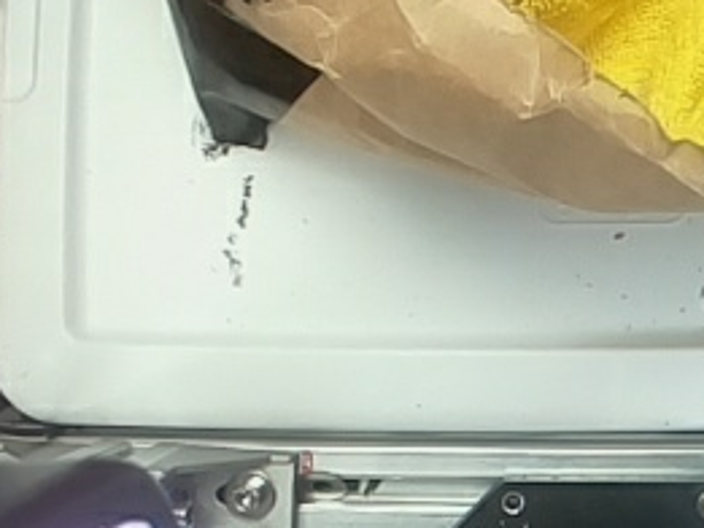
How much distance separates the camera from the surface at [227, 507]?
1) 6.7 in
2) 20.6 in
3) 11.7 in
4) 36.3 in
3)
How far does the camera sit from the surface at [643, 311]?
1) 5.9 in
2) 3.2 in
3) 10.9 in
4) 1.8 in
3)
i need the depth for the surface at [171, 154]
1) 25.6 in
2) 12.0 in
2)
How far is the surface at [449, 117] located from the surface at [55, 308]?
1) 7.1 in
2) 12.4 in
1)
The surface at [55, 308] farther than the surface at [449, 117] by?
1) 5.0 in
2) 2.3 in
1)
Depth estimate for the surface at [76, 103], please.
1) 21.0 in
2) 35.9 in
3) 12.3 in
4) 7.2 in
3)
